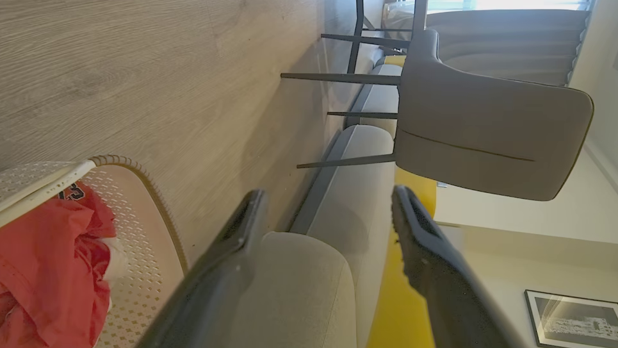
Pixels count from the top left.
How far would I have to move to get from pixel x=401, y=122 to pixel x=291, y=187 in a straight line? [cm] 50.2 cm.
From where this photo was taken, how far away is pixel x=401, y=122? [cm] 105.4 cm.
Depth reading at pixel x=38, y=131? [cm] 41.5 cm.
